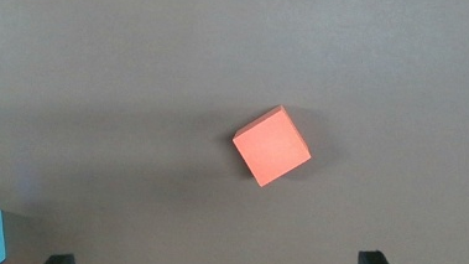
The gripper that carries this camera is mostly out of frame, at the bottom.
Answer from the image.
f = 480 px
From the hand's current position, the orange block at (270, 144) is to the right.
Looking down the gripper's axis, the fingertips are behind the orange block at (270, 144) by 13 inches.
